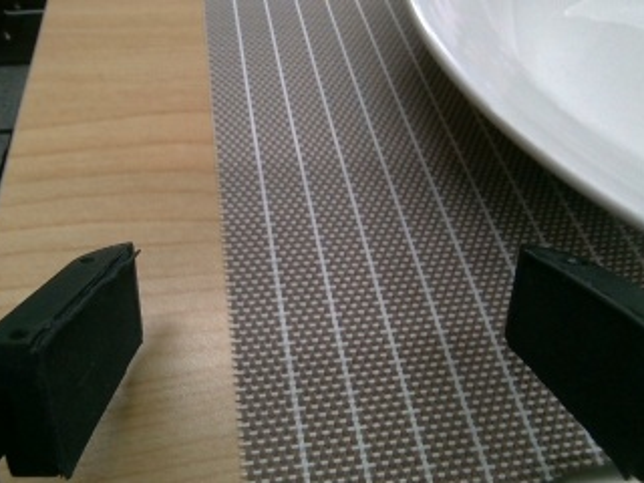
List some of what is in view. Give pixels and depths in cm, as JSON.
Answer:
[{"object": "mat", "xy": [363, 250], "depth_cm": 12.2}]

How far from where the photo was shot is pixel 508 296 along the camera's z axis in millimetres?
120

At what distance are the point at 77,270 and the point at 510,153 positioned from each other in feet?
0.43

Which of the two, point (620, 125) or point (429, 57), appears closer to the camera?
point (620, 125)

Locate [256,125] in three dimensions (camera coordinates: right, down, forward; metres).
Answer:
(-0.022, -0.038, 0.142)

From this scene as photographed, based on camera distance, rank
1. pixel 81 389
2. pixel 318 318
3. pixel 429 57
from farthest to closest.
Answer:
1. pixel 429 57
2. pixel 318 318
3. pixel 81 389

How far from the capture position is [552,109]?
0.402 feet

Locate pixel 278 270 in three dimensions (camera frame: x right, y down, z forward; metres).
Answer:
(-0.012, 0.008, 0.117)

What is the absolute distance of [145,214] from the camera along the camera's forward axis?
0.397 feet

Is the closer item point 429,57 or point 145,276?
point 145,276

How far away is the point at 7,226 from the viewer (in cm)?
11.4

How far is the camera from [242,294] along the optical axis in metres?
0.11

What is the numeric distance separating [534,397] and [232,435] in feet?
0.23

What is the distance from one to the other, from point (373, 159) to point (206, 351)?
0.08 metres

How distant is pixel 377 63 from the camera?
16.4 centimetres

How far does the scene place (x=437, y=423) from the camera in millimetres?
101

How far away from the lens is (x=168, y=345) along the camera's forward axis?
103 mm

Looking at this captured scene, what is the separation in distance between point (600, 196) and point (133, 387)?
107mm
